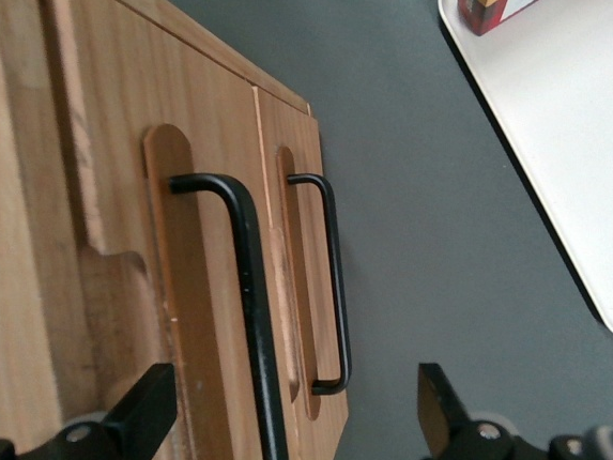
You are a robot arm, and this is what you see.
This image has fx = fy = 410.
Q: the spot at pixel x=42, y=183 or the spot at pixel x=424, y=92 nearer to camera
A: The spot at pixel x=42, y=183.
